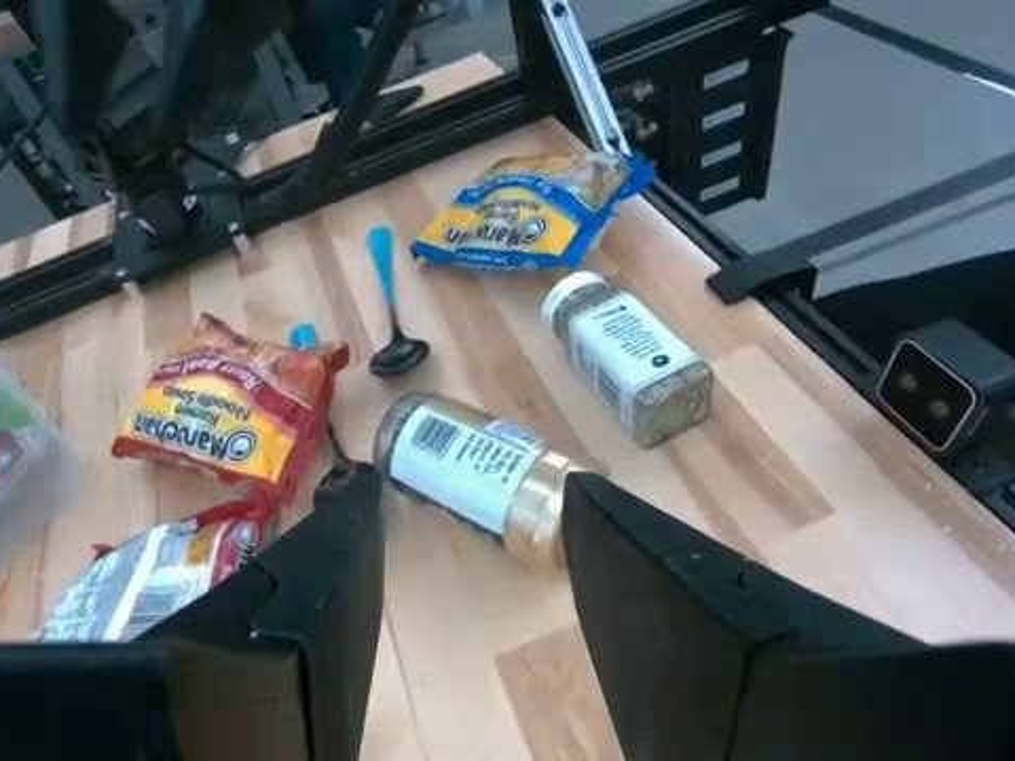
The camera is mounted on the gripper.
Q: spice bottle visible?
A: yes
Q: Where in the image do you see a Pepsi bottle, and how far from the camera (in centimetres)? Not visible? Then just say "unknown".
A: unknown
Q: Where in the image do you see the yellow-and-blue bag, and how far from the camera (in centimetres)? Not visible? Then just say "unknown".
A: column 514, row 206, 47.8 cm
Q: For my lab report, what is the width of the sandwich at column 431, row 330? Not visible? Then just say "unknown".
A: unknown
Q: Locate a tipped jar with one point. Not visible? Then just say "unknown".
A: column 472, row 468
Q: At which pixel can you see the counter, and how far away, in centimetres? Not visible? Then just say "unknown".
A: column 533, row 620, 32.8 cm
